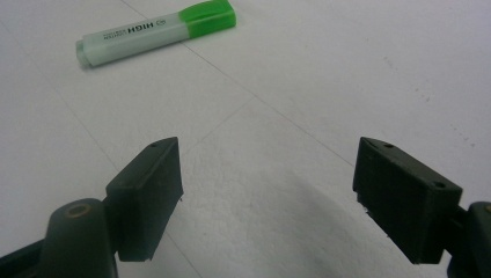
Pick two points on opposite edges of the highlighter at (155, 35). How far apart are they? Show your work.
Actual span ≈ 2.2 cm
Endpoints: (151, 19), (159, 47)
Span in pixels = √((159 - 151)² + (47 - 19)²) = 29 px
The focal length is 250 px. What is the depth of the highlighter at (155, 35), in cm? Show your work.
Depth = focal length × actual span / span in pixels = 250 × 2.2 / 29 = 19.0 cm
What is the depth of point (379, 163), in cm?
8.2
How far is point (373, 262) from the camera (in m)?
0.116
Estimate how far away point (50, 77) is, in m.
0.186
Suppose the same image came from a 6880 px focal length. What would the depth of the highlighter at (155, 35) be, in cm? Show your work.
Depth = focal length × actual span / span in pixels = 6880 × 2.2 / 29 = 521.9 cm
